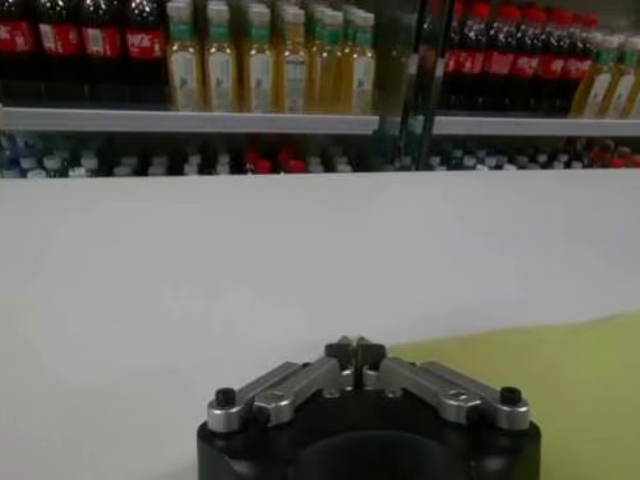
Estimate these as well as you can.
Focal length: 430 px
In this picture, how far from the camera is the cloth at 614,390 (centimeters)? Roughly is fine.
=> ~22 cm
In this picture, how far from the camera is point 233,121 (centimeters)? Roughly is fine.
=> ~87 cm
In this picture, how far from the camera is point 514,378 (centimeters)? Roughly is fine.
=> ~22 cm
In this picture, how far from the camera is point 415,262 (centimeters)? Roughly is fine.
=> ~31 cm
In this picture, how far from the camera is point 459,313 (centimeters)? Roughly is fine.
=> ~26 cm
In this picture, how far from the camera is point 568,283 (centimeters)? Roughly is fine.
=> ~30 cm
